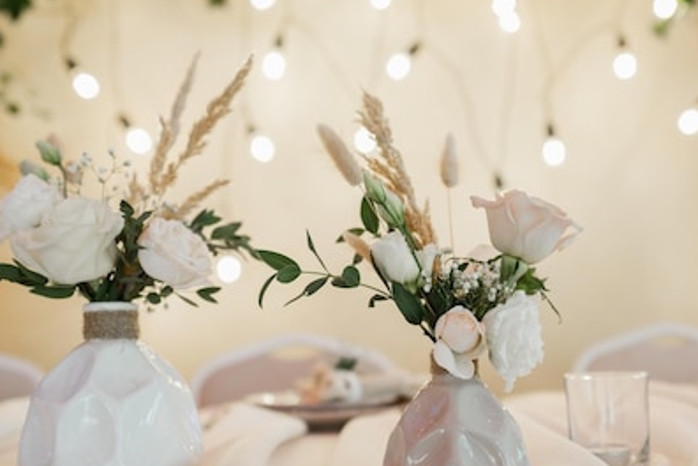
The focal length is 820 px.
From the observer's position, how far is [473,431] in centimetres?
93

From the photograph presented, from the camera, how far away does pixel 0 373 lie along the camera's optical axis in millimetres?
2627

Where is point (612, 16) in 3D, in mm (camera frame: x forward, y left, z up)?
(3490, -1145, 939)

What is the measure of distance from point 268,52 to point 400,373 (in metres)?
1.81

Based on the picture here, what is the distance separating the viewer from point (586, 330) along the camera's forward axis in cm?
334

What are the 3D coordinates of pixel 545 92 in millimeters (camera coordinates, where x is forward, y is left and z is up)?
(3453, -842, 600)

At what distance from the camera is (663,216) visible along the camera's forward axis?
11.1ft

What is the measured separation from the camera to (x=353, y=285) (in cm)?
95

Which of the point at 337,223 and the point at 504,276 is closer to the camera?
the point at 504,276

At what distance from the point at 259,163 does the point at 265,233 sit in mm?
296

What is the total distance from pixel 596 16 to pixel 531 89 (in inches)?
17.1

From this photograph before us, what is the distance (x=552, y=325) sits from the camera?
10.8 ft

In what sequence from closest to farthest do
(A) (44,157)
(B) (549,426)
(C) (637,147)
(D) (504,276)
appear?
(D) (504,276) → (A) (44,157) → (B) (549,426) → (C) (637,147)

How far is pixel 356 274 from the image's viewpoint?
93 centimetres

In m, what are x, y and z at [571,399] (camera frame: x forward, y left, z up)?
(1.10, -0.31, -0.23)

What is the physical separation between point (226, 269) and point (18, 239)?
179 centimetres

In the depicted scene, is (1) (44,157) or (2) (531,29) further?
(2) (531,29)

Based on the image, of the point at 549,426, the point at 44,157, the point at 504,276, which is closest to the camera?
the point at 504,276

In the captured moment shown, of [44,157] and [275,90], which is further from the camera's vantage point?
[275,90]

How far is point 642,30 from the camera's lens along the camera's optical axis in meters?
3.46

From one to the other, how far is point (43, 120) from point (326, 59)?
120cm

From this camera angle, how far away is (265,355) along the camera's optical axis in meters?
2.67

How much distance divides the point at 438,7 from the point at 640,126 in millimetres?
1007
